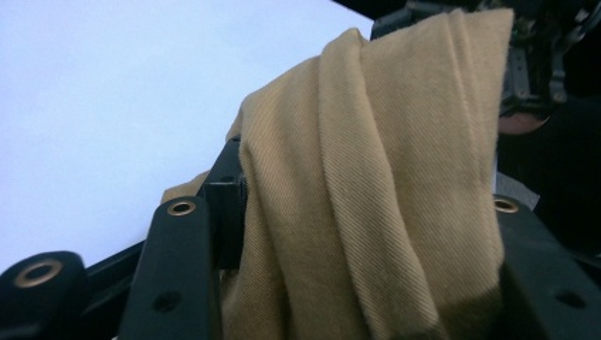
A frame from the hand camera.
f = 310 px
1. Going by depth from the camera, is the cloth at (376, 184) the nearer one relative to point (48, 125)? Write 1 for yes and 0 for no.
1
